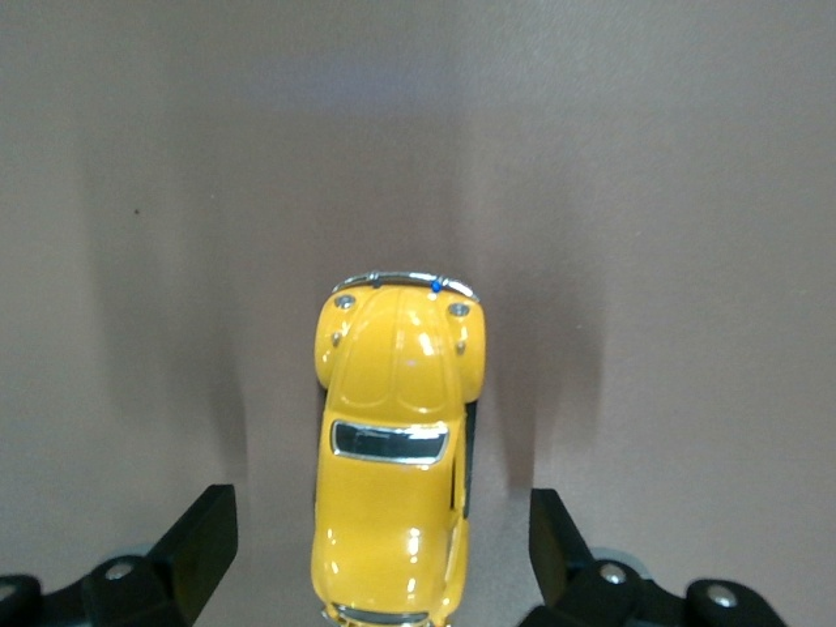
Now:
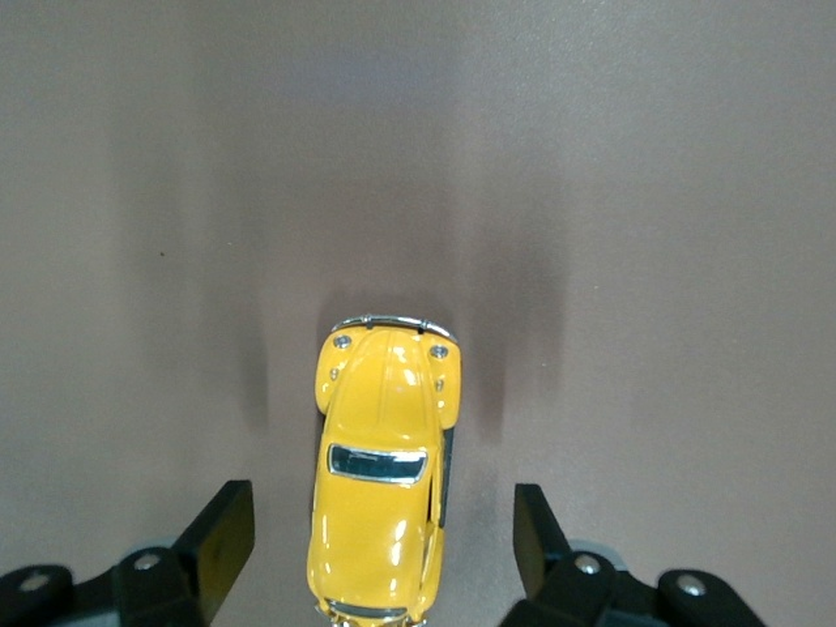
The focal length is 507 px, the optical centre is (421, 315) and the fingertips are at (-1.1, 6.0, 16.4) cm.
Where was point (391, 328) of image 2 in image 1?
[401, 287]
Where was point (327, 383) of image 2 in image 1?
[328, 351]
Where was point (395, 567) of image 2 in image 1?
[413, 564]
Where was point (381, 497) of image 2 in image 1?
[395, 481]
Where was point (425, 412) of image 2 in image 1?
[444, 381]
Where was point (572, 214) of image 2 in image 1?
[609, 148]
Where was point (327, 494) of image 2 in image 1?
[331, 479]
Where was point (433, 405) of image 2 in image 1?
[453, 373]
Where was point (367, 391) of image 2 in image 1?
[375, 358]
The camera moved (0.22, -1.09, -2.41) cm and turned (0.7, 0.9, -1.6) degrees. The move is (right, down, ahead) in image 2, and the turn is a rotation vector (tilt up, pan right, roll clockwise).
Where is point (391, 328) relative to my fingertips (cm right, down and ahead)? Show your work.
In image 1: (401, 287)
Lens distortion: small
Without the rotation = (401, 287) rotated by (-0.7, -0.9, 1.6) degrees = (394, 293)
Disparity in y = 293 - 328 = -35 px
Pixels from centre = 293 - 315 = -22 px
Depth = (focal length * move down - pixels from centre * move ahead) / disparity = (507 * (-1.09) - (-22) * (-2.41)) / (-35) = (-552.63 - 53.02) / (-35) = -605.65 / (-35) = 17.3 cm
Right of the camera = (x - centre x) * depth / focal length = (391 - 421) * 17.3 / 507 = -1.0 cm
Down from the camera = (y - centre y) * depth / focal length = (328 - 315) * 17.3 / 507 = 0.4 cm
Offset = (right, down, depth) - fingertips = (-1.0, 0.4, 17.3) - (-1.1, 6.0, 16.4) = (0.1, -5.6, 0.9) cm
Between the fingers? no
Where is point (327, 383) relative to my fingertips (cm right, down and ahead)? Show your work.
In image 1: (328, 351)
Lens distortion: small
Without the rotation = (328, 351) rotated by (-0.7, -0.9, 1.6) degrees = (319, 355)
Disparity in y = 355 - 383 = -28 px
Pixels from centre = 355 - 315 = 40 px
Depth = (focal length * move down - pixels from centre * move ahead) / disparity = (507 * (-1.09) - 40 * (-2.41)) / (-28) = (-552.63 - (-96.4)) / (-28) = -456.23 / (-28) = 16.3 cm
Right of the camera = (x - centre x) * depth / focal length = (327 - 421) * 16.3 / 507 = -3.0 cm
Down from the camera = (y - centre y) * depth / focal length = (383 - 315) * 16.3 / 507 = 2.2 cm
Offset = (right, down, depth) - fingertips = (-3.0, 2.2, 16.3) - (-1.1, 6.0, 16.4) = (-1.9, -3.8, -0.1) cm
Between the fingers? no
